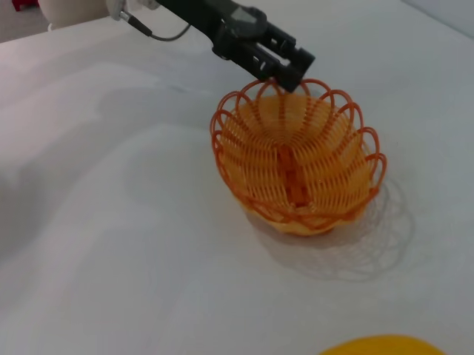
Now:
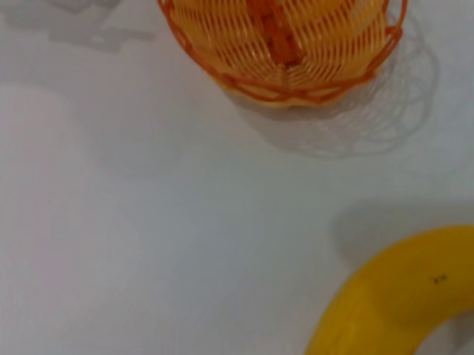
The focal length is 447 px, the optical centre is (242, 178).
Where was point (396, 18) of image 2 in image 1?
[387, 188]
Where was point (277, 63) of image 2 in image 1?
[290, 202]
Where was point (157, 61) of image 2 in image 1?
[204, 190]
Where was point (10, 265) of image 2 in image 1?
[54, 316]
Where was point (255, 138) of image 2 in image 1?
[264, 254]
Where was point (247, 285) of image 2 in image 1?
out of view
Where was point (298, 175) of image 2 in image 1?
[291, 286]
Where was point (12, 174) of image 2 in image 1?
[76, 251]
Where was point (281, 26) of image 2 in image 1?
[298, 179]
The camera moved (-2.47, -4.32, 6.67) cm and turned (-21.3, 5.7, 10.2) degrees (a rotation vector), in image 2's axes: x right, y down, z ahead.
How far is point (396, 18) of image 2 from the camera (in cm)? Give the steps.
In image 1: (387, 188)
Lens distortion: small
With the camera's turn undone = (387, 188) rotated by (21.3, -5.7, -10.2) degrees = (332, -6)
Shift in x = 332 - 396 = -64 px
Pixels from centre = 332 - 242 = 90 px
Depth = (focal length * move right - pixels from centre * move ahead) / shift = (447 * (-2.47) - 90 * 6.67) / (-64) = (-1104.09 - 600.3) / (-64) = -1704.39 / (-64) = 26.6 cm
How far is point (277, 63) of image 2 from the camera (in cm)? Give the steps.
In image 1: (290, 202)
Lens distortion: small
With the camera's turn undone = (290, 202) rotated by (21.3, -5.7, -10.2) degrees = (235, 26)
Shift in x = 235 - 277 = -42 px
Pixels from centre = 235 - 242 = -7 px
Depth = (focal length * move right - pixels from centre * move ahead) / shift = (447 * (-2.47) - (-7) * 6.67) / (-42) = (-1104.09 - (-46.69)) / (-42) = -1057.4 / (-42) = 25.2 cm
